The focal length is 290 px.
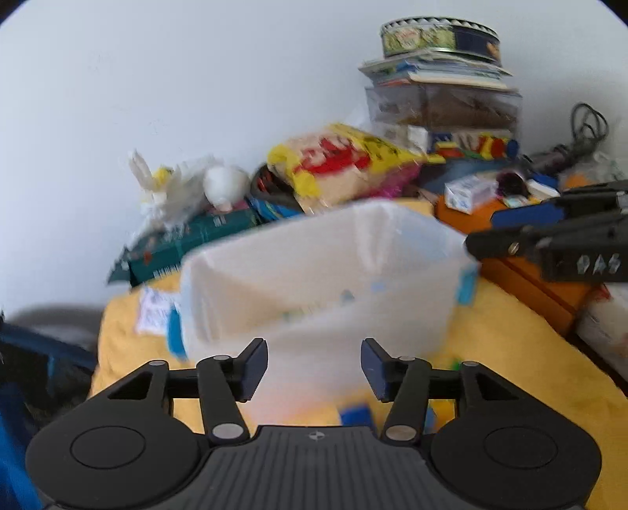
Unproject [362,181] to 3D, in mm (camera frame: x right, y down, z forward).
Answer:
(86, -170, 480)

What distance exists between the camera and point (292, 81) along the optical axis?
569mm

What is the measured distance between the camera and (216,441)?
0.186ft

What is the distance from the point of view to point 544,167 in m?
0.403

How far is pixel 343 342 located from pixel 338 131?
0.451 m

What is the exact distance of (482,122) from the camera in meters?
0.491

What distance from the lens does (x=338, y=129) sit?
1.766ft

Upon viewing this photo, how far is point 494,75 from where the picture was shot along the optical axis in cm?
36.2

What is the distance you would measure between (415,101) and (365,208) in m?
0.270

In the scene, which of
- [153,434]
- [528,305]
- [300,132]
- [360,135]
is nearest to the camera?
[153,434]

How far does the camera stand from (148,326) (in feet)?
1.281

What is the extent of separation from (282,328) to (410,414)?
140mm

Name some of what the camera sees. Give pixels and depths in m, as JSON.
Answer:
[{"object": "white bin", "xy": [322, 274], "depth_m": 0.396}, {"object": "yellow cloth", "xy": [510, 341], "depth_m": 0.305}]

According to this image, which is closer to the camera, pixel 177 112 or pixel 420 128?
pixel 420 128

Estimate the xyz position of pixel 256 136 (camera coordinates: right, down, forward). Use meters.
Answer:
(-0.131, -0.334, 0.616)

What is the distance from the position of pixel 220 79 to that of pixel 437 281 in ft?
2.004

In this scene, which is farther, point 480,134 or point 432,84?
point 480,134

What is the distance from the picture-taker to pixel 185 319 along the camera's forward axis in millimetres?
216
